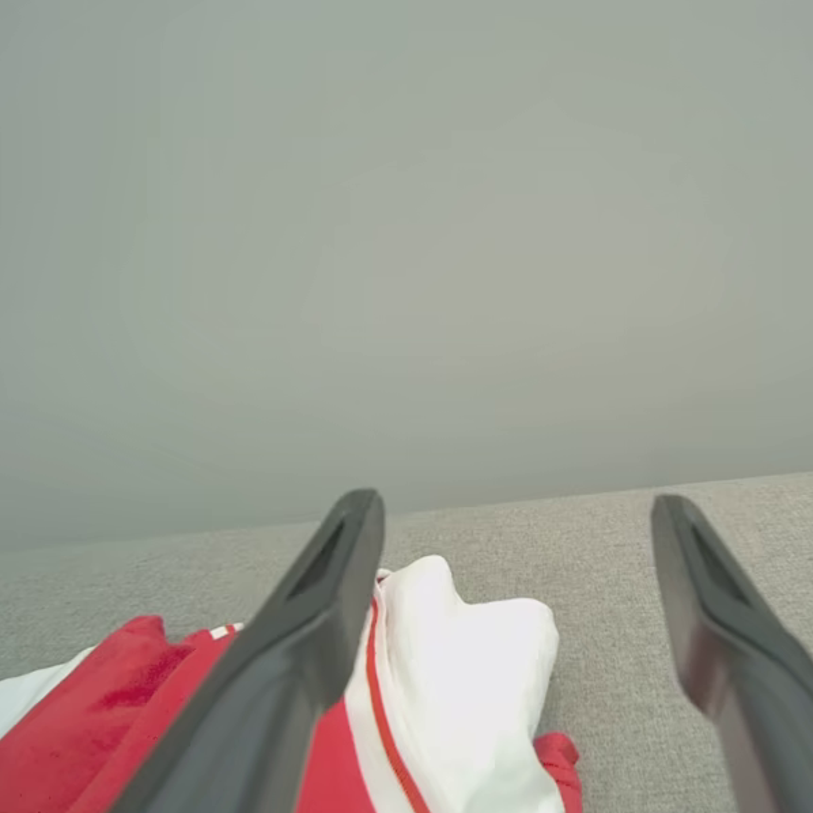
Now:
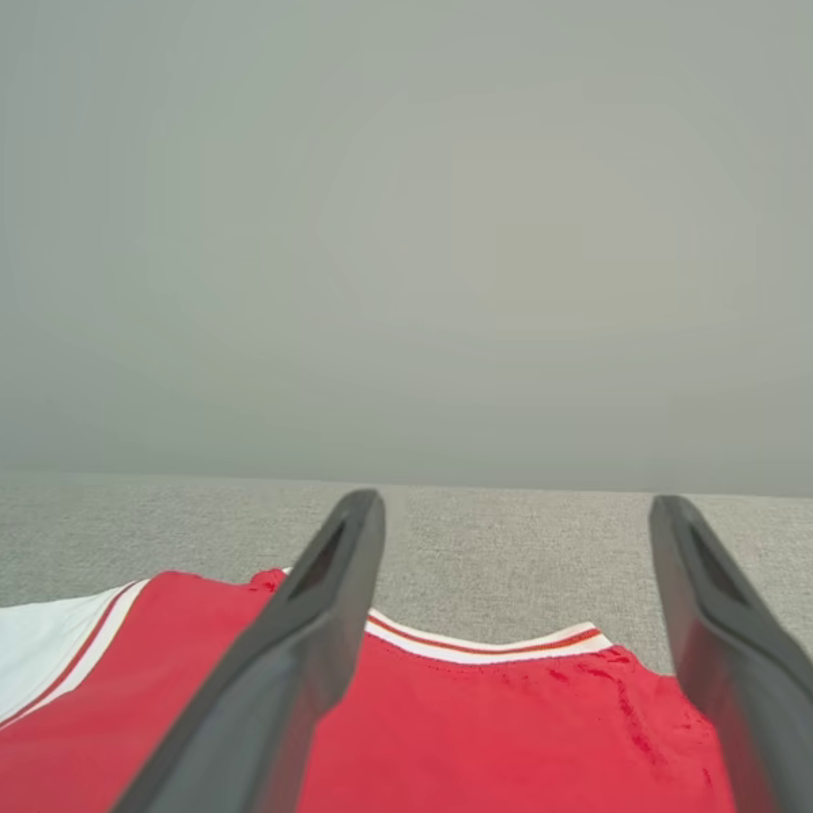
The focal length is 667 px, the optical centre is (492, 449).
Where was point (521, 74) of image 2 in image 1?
[461, 103]
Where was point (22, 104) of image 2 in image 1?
out of view
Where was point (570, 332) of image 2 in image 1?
[542, 346]
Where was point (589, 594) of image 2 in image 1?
[597, 589]
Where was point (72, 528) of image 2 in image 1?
[68, 597]
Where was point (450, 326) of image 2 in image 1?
[424, 356]
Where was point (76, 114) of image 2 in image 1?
[30, 195]
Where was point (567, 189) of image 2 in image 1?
[520, 208]
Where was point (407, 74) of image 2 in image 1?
[351, 116]
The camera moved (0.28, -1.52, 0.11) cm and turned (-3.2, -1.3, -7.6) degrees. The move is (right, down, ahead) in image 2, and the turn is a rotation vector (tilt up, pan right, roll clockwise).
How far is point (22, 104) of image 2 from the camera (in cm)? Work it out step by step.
In image 1: out of view, so can't triangulate
Depth by eye ≈ 55.0 cm
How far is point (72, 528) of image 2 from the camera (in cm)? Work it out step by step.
In image 1: (68, 597)
Lens distortion: small
Corrected for the turn = (68, 597) rotated by (3.2, 1.3, 7.6) degrees = (79, 502)
Parallax in y = 502 - 528 = -26 px
Pixels from centre = 502 - 449 = 53 px
Depth = (focal length × move down - pixels from centre × move ahead) / parallax = (667 × (-1.52) - 53 × 0.11) / (-26) = (-1013.84 - 5.83) / (-26) = -1019.67 / (-26) = 39.2 cm
